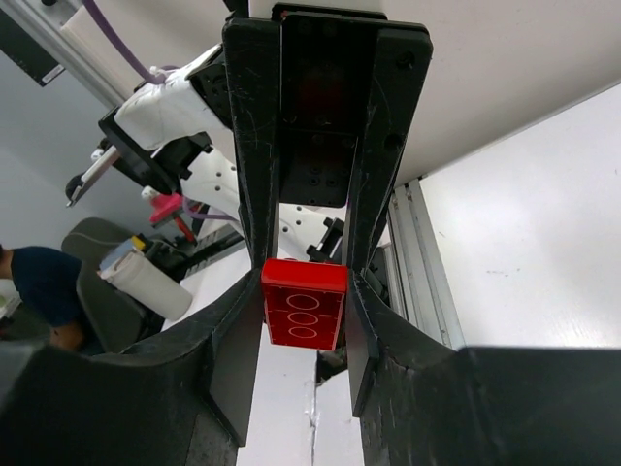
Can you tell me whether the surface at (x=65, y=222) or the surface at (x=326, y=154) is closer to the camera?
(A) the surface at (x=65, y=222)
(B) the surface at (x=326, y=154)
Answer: (B) the surface at (x=326, y=154)
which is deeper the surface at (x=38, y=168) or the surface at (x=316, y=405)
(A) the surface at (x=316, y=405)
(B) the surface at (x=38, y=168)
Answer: (B) the surface at (x=38, y=168)
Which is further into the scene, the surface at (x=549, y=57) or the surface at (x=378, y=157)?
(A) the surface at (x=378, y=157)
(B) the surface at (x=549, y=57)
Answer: (B) the surface at (x=549, y=57)
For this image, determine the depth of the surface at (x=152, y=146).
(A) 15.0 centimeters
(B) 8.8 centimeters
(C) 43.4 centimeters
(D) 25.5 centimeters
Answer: (C) 43.4 centimeters
